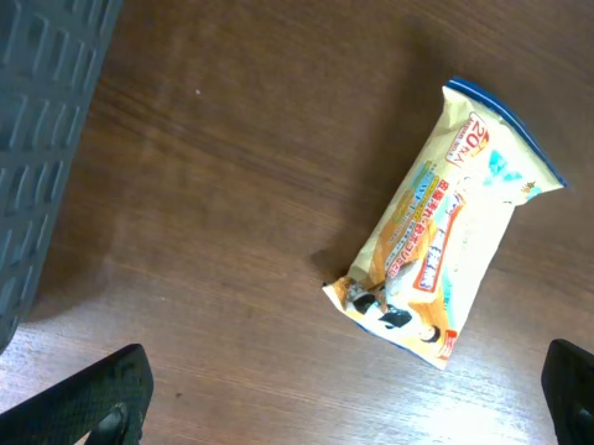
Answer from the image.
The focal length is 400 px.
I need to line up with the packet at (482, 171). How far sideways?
Right by 10.1 centimeters
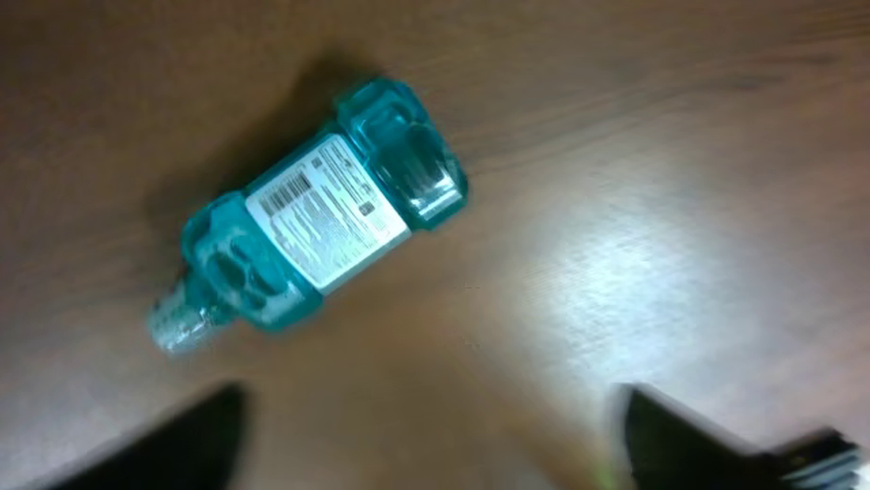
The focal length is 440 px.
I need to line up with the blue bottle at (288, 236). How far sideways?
Left by 6.9 centimeters
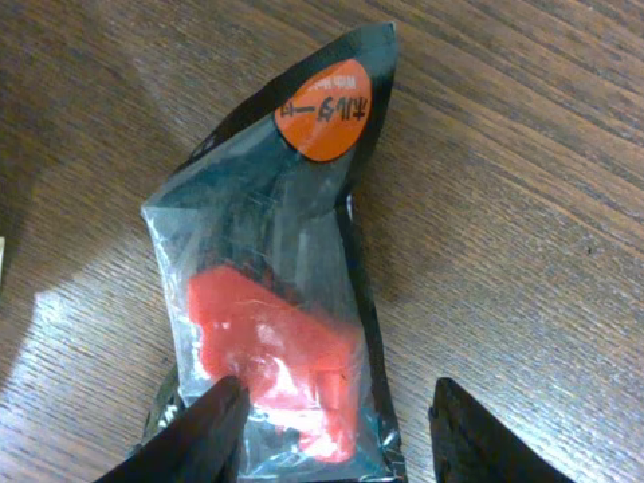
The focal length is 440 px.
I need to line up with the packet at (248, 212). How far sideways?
Left by 1.8 centimeters
